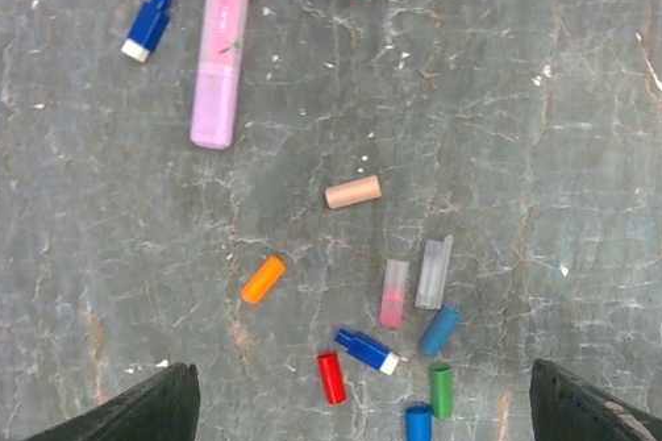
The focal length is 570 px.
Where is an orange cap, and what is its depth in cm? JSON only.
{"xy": [269, 274], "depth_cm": 34.3}
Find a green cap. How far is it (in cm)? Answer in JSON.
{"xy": [440, 370], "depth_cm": 34.1}
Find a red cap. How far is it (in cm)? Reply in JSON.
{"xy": [327, 360], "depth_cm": 34.4}
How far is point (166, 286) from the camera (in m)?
0.360
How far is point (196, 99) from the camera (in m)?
0.320
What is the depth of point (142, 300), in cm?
36.4
